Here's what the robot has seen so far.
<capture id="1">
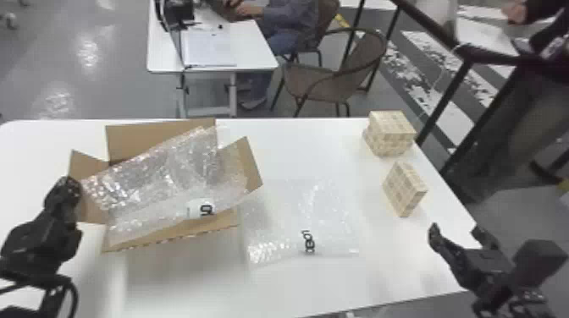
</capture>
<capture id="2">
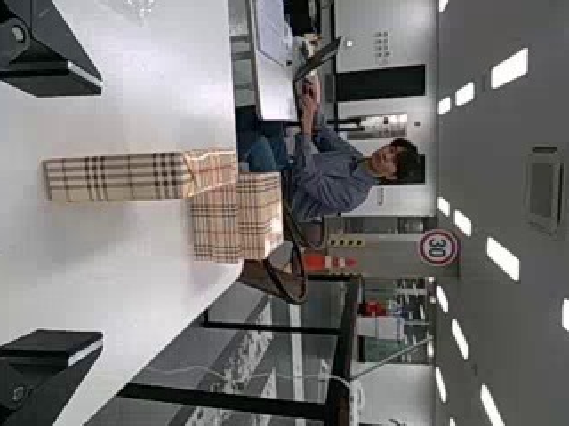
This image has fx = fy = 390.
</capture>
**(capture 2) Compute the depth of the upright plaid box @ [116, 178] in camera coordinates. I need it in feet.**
0.8 ft

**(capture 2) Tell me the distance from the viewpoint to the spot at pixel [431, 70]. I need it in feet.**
31.2 ft

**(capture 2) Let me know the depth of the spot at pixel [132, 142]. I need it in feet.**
1.2 ft

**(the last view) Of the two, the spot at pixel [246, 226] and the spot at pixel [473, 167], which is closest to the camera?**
the spot at pixel [246, 226]

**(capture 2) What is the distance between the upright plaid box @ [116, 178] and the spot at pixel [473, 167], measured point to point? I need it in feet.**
23.1 ft

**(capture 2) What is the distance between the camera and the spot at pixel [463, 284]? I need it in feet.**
24.0 ft

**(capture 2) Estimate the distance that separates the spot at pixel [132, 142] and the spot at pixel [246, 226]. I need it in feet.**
0.5 ft

